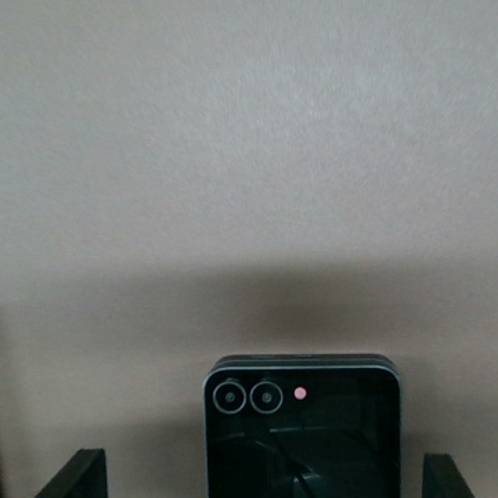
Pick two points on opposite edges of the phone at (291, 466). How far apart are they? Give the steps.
Actual size ≈ 6.5 cm
Opposite edges: (207, 467), (400, 465)
Apparent size = sqrt((400 - 207)^2 + (467 - 465)^2) = 193 px
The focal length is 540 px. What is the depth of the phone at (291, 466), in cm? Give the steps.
Distance = focal length * actual size / apparent size = 540 * 6.5 / 193 = 18.2 cm
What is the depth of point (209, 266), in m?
0.198
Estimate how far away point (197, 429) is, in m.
0.206
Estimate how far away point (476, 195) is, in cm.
19.3
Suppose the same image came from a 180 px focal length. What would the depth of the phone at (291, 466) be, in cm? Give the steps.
Distance = focal length * actual size / apparent size = 180 * 6.5 / 193 = 6.1 cm
